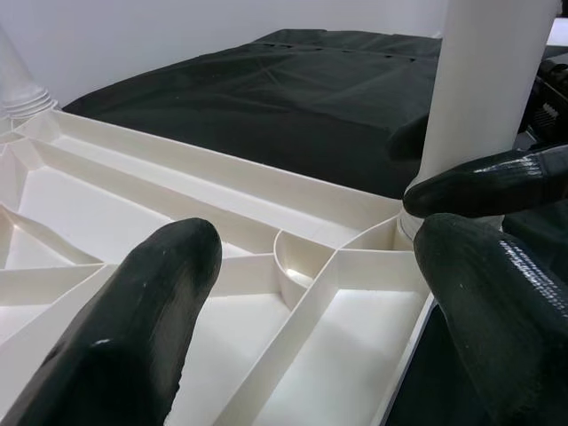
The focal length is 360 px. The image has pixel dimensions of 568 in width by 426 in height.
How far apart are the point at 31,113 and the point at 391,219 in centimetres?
41.6

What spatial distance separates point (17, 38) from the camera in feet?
1.29

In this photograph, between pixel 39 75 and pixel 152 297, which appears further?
pixel 39 75

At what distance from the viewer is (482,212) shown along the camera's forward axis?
0.465 ft

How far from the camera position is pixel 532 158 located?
0.14 m

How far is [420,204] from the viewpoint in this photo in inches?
6.22

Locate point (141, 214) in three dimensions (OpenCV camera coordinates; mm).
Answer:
(-118, 3, 284)

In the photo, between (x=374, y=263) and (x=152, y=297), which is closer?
(x=152, y=297)

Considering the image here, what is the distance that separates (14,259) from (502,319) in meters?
0.30

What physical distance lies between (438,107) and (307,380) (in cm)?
13.4

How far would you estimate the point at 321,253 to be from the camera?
201 mm

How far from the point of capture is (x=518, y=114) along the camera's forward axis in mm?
147

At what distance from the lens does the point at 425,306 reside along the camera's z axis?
16.8 cm

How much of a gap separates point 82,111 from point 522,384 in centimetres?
55.2

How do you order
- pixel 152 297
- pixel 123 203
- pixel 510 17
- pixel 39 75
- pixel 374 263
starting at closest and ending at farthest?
pixel 152 297 → pixel 510 17 → pixel 374 263 → pixel 123 203 → pixel 39 75

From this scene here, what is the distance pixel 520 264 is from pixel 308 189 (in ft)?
0.63

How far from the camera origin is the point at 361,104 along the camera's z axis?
1.456 feet

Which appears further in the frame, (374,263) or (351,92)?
(351,92)

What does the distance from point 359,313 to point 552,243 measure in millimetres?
133

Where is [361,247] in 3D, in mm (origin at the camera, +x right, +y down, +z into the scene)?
(41, 21, 203)

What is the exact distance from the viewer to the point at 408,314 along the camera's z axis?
0.18 meters

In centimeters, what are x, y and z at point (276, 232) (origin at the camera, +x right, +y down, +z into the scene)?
(-0.8, 1.4, 22.2)

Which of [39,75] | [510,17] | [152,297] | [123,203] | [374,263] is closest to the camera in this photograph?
[152,297]
